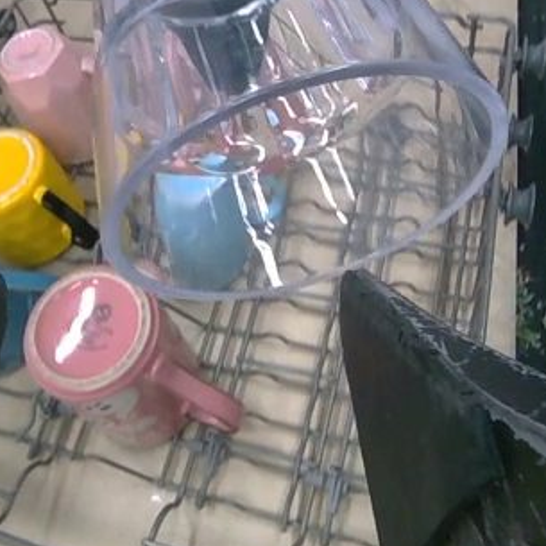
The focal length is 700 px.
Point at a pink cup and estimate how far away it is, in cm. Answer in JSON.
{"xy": [106, 349], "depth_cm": 40.5}
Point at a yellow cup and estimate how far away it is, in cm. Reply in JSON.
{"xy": [11, 188], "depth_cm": 52.8}
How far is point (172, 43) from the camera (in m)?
0.124
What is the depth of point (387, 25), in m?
0.123
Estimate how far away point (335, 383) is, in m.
0.480
